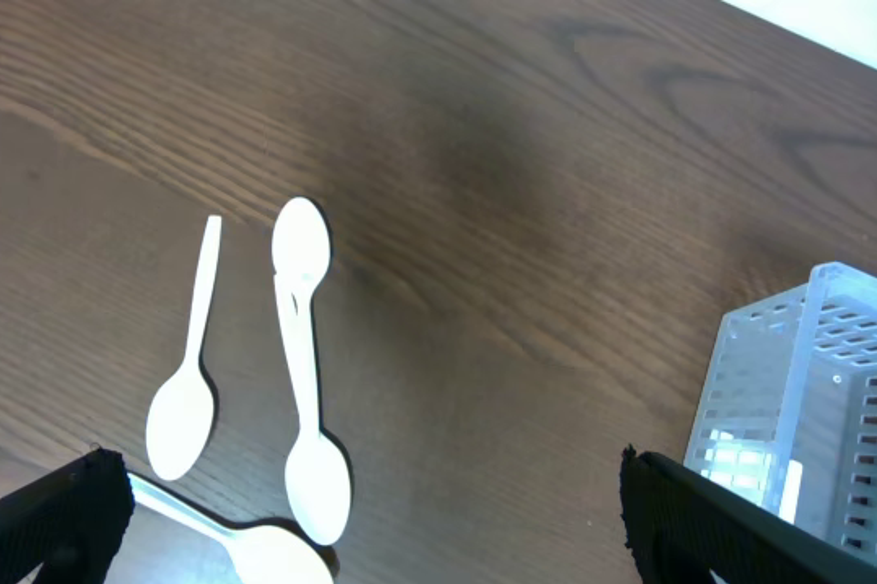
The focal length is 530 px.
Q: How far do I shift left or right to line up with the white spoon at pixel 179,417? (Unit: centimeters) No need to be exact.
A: Roughly 12 cm to the left for the white spoon at pixel 179,417.
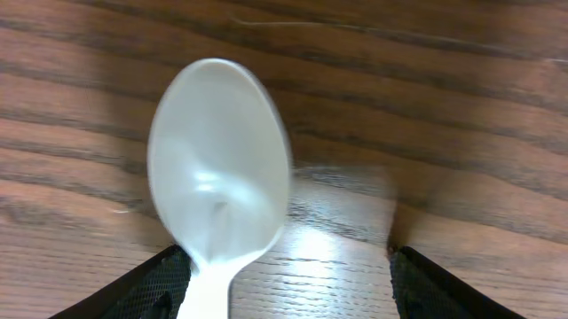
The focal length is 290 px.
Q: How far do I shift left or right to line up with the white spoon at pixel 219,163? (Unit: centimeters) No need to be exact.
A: Roughly 2 cm to the left for the white spoon at pixel 219,163.
